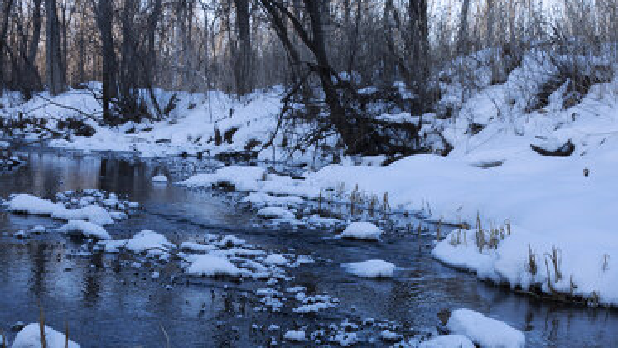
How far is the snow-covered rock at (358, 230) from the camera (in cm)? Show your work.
Edge pixels: (341, 232), (382, 234)
Actual size ≈ 35.2 cm
Size in the image = √((382 − 341)² + (234 − 232)²) = 41 px
Focal length ≈ 830 px
Distance = focal length × actual size / size in the image = 830 × 35.2 / 41 = 712.6 cm
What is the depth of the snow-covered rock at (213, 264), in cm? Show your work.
Edge pixels: (185, 269), (240, 271)
Actual size ≈ 37.5 cm
Size in the image = √((240 − 185)² + (271 − 269)²) = 55 px
Distance = focal length × actual size / size in the image = 830 × 37.5 / 55 = 565.9 cm
